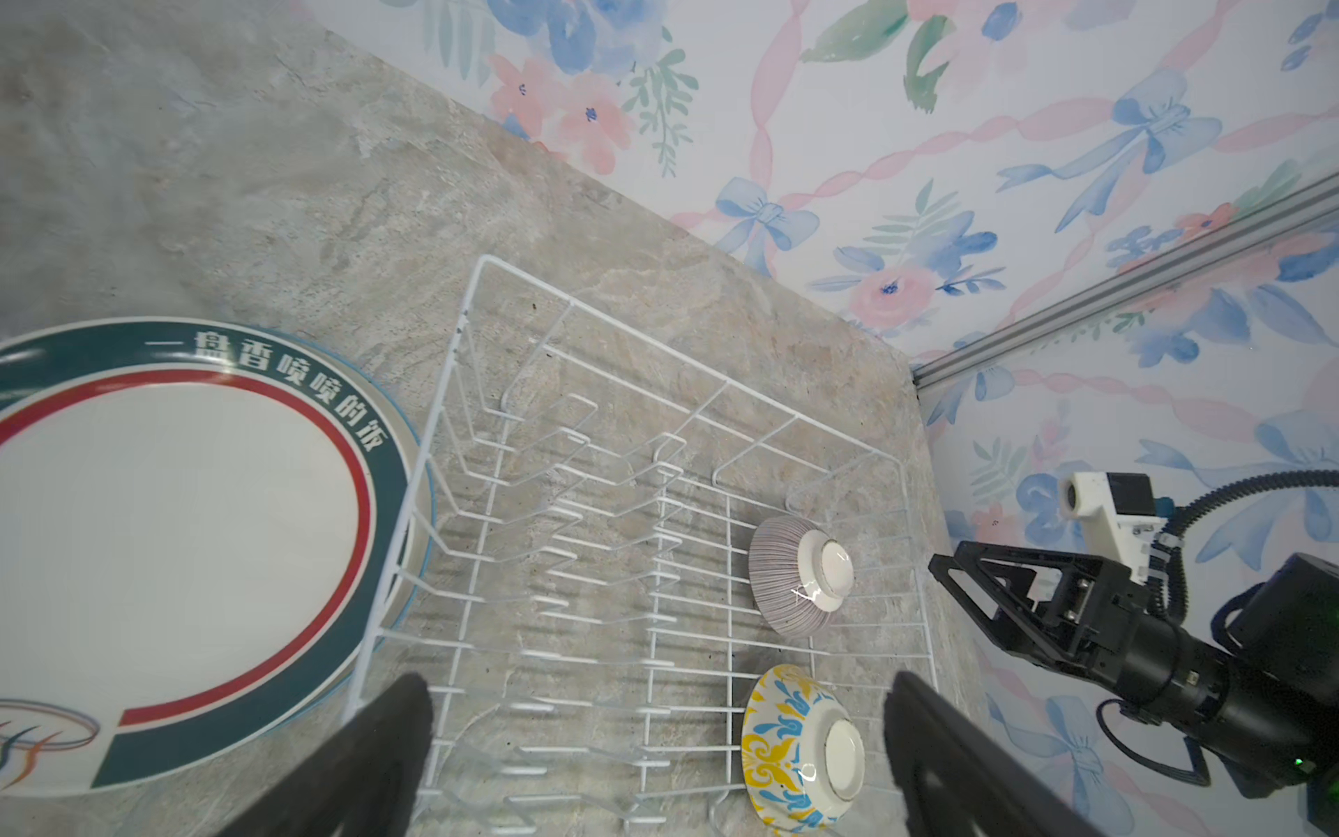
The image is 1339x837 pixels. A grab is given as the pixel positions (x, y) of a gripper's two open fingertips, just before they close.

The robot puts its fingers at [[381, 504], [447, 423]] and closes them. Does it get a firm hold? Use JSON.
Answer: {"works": false, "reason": "finger_hits_object"}

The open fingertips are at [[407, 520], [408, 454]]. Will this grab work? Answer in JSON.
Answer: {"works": false, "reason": "too_narrow"}

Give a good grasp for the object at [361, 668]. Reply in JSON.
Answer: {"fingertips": [[400, 402], [453, 441]]}

